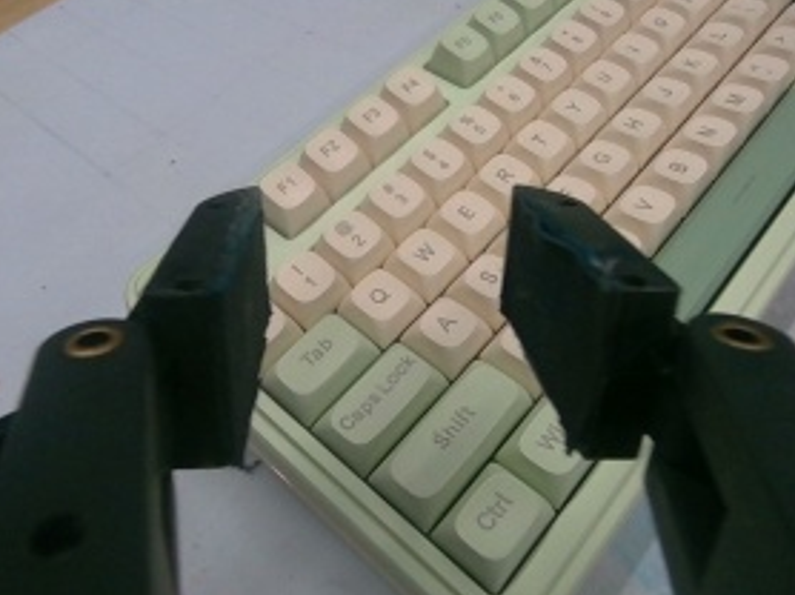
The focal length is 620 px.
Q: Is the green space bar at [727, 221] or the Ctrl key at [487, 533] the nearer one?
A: The Ctrl key is nearer the lens.
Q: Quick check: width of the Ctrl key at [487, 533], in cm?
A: Around 1.7 centimetres across.
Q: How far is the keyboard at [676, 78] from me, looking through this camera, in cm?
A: Approximately 20.8 centimetres.
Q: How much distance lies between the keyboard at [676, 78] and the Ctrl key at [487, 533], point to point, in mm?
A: Close to 164 millimetres.
